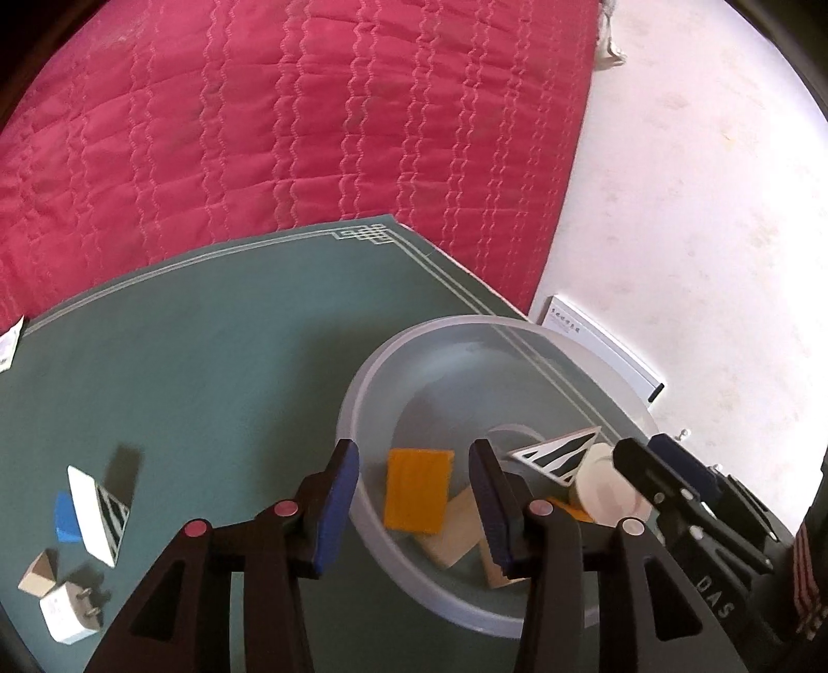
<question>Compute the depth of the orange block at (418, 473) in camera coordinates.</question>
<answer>5.8 in</answer>
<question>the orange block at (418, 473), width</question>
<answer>1.2 in</answer>
